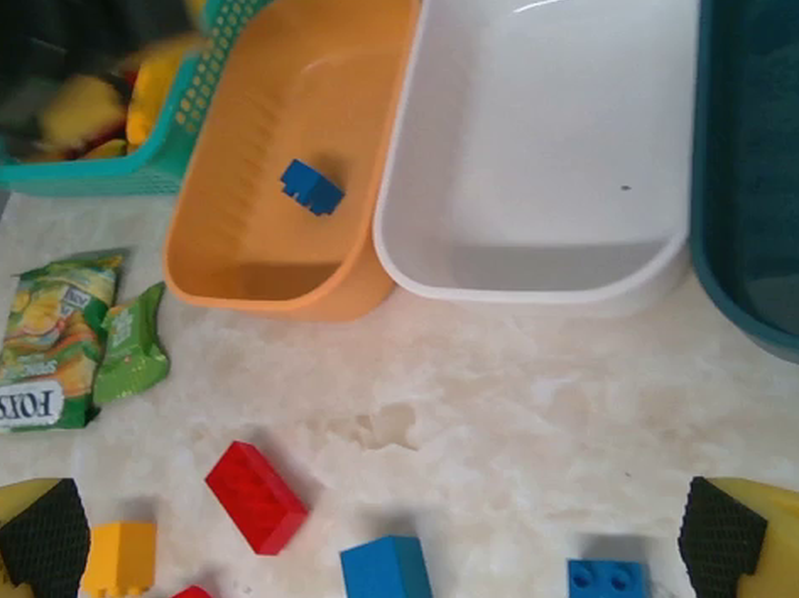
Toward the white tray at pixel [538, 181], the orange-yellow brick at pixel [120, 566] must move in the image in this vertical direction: up.
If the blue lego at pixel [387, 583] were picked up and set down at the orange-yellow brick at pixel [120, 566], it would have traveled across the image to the left.
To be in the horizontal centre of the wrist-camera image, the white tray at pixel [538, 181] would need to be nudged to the left.
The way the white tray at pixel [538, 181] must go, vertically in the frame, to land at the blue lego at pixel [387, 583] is down.
